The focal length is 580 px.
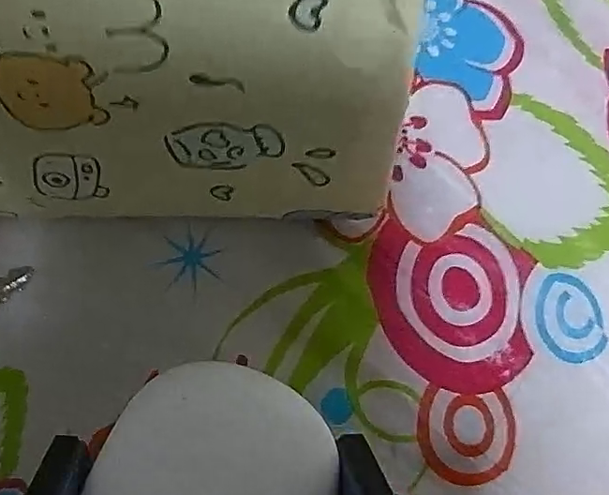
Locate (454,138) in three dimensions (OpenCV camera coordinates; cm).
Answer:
(4.8, -3.5, 17.7)

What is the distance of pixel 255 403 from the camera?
0.107 meters

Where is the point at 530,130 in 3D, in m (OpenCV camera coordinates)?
(0.077, -0.040, 0.182)

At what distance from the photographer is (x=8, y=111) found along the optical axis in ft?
0.315

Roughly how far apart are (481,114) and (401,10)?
0.109m

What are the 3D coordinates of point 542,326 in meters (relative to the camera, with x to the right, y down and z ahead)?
(0.070, 0.021, 0.157)

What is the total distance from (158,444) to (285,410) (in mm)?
25

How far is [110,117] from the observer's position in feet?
0.335

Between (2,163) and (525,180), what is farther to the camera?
(525,180)

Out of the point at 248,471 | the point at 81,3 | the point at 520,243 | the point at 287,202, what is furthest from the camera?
the point at 520,243

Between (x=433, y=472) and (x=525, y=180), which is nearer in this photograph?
(x=433, y=472)

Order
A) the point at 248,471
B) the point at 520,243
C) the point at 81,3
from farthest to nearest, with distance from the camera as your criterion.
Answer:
the point at 520,243 > the point at 248,471 > the point at 81,3

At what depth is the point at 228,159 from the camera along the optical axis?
119 millimetres

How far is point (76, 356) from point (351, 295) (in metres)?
0.075

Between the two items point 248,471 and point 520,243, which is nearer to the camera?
point 248,471

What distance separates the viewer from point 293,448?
104mm

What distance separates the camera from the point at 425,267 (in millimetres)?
159

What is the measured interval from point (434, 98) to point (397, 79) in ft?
0.300

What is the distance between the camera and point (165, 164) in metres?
0.121

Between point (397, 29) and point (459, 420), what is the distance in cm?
10.2

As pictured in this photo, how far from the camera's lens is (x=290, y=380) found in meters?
0.144

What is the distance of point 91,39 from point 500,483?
140 millimetres

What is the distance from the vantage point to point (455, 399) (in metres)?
0.146
